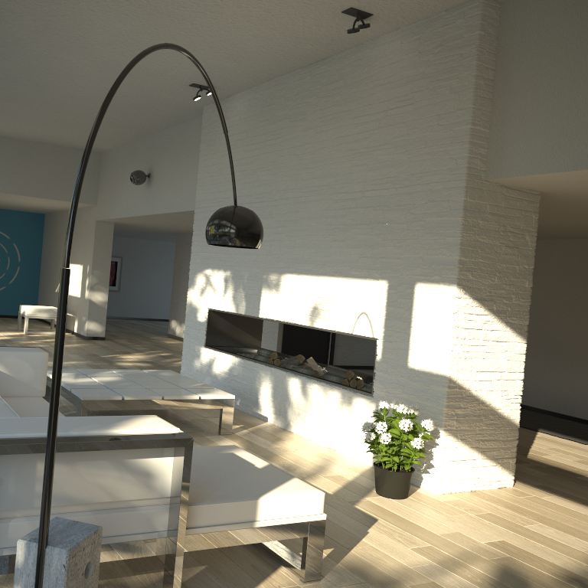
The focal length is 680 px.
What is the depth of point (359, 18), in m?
4.50
